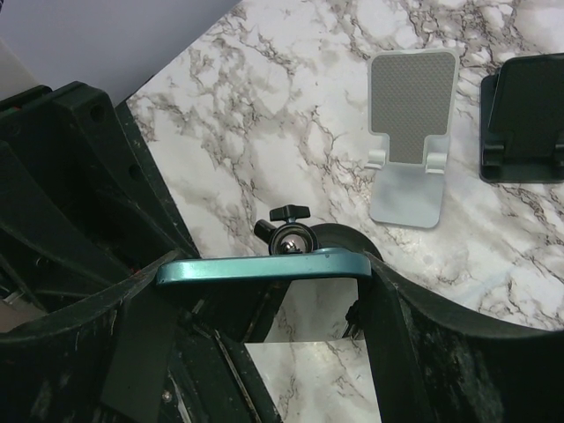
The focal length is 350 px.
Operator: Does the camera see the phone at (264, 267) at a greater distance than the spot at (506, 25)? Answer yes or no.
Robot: no
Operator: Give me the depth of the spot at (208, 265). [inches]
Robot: 4.3 in
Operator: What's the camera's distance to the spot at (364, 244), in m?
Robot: 0.330 m
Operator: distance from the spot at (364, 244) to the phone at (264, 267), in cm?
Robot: 23.3 cm
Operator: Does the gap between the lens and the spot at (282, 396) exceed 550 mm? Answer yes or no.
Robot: no
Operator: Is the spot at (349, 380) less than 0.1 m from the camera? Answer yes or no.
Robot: no
